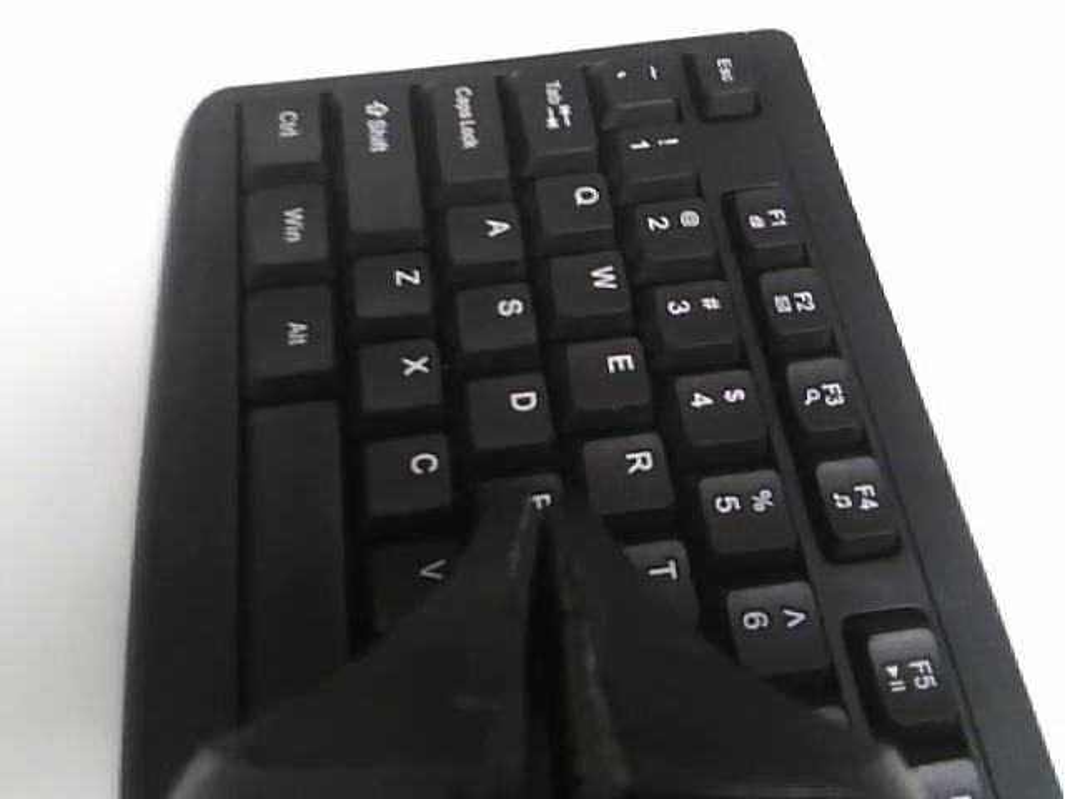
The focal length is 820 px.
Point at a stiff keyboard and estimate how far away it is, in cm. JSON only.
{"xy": [208, 415], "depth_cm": 15.1}
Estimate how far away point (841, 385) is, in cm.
14.9
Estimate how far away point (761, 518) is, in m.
0.139
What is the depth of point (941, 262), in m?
0.182
